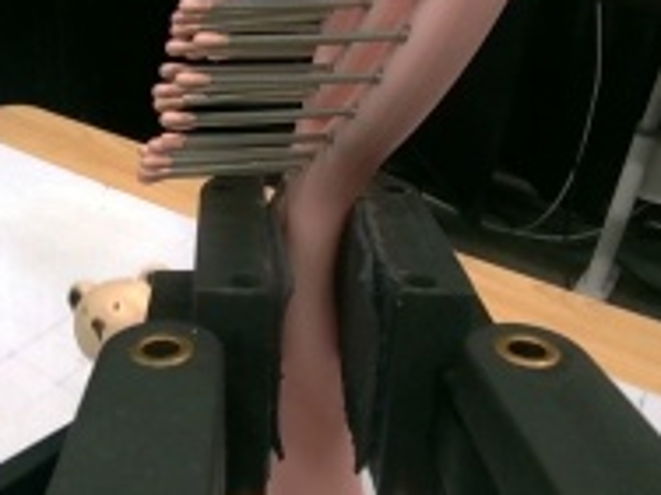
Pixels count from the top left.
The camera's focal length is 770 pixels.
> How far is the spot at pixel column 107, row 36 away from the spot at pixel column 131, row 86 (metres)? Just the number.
0.11
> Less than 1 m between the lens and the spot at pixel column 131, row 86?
Nope
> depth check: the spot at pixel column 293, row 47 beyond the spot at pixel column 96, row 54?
Nope
